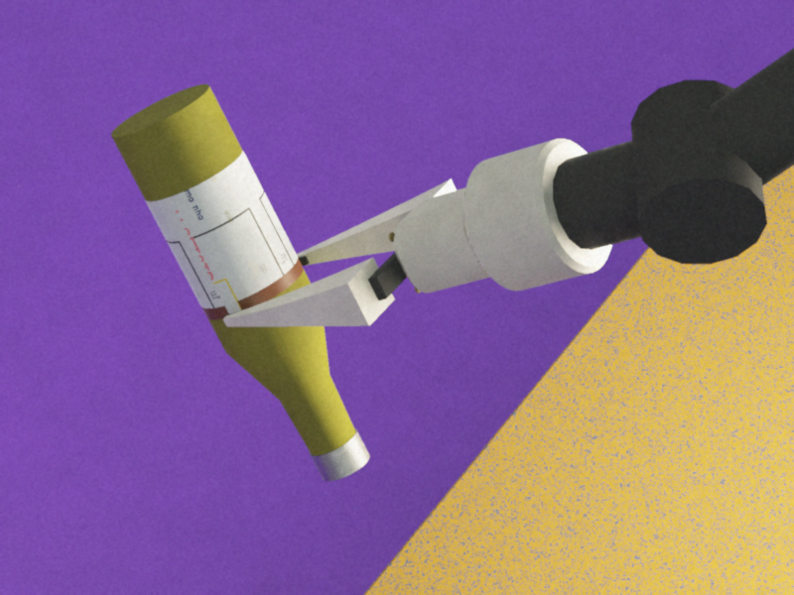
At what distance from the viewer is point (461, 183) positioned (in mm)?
2792

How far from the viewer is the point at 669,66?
2919 mm

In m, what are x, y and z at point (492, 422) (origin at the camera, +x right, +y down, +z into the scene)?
(0.099, 0.130, 2.569)

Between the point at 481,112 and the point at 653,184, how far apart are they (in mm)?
1689

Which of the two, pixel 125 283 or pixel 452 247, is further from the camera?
pixel 125 283

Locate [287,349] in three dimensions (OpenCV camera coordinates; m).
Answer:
(-0.060, 0.029, 1.367)

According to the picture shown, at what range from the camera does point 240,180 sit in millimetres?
1347

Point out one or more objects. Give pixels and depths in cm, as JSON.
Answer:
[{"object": "bottle", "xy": [237, 261], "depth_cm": 134.8}]

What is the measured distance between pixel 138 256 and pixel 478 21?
21.14 inches

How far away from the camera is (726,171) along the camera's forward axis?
3.855 ft

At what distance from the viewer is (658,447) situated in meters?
1.771

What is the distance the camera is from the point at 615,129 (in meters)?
2.851

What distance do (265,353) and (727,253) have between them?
11.22 inches

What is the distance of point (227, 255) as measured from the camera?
1346mm

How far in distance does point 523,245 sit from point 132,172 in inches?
9.32

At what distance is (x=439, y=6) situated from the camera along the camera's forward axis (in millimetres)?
2984

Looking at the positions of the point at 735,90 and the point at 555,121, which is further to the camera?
the point at 555,121

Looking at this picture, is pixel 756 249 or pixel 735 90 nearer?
pixel 735 90
